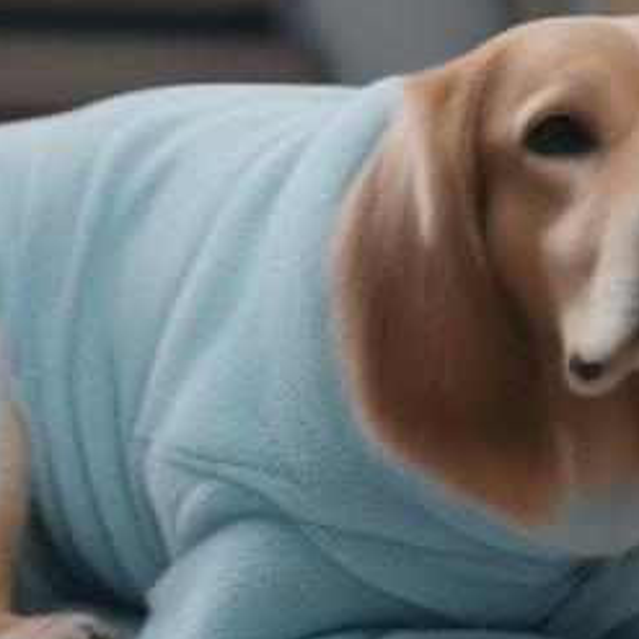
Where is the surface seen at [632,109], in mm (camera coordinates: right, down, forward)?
(151, -101, 1176)

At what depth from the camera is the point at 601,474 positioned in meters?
1.21

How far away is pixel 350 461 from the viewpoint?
121 cm

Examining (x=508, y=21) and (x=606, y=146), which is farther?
(x=508, y=21)

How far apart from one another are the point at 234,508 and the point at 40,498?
0.27 meters

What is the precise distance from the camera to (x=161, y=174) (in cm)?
150

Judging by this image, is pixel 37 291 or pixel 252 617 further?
pixel 37 291

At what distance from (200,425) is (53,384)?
0.71ft

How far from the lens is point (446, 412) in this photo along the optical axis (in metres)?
1.18

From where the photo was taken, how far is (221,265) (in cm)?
136

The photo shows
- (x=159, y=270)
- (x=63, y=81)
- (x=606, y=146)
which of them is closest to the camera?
(x=606, y=146)

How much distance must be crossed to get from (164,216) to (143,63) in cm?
221

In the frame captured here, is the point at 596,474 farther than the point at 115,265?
No

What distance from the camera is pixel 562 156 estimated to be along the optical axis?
3.87 ft

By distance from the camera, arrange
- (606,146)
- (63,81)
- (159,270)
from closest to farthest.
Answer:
(606,146), (159,270), (63,81)

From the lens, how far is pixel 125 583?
1495 millimetres

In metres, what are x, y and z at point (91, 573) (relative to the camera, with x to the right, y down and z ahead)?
(-0.14, 0.16, 1.53)

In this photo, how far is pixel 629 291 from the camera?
3.66 feet

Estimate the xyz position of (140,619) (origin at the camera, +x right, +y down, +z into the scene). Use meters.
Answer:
(-0.11, 0.19, 1.54)

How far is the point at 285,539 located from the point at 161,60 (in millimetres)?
2483

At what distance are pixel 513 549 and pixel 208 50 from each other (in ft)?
8.37

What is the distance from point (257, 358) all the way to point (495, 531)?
0.56ft

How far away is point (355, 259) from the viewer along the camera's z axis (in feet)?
4.01
